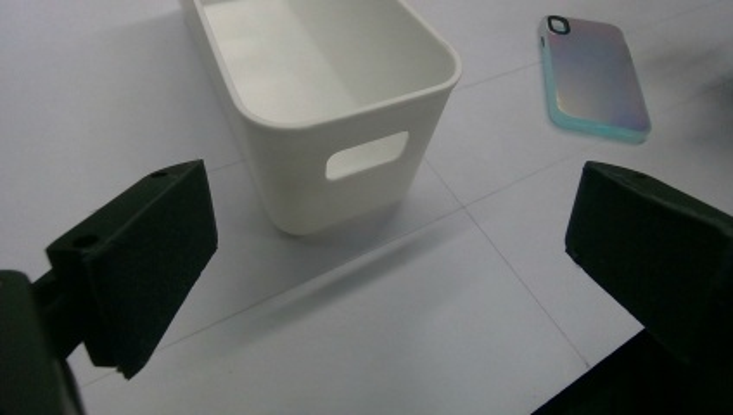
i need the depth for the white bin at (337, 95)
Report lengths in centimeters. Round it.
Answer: 28 cm
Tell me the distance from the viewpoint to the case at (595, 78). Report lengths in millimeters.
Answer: 308 mm
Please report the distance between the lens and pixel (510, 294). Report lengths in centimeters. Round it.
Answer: 21 cm
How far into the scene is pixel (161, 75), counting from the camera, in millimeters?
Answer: 277 mm
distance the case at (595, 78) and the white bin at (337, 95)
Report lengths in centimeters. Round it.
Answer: 21 cm
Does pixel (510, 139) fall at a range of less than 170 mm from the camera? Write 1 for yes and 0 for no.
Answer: 0
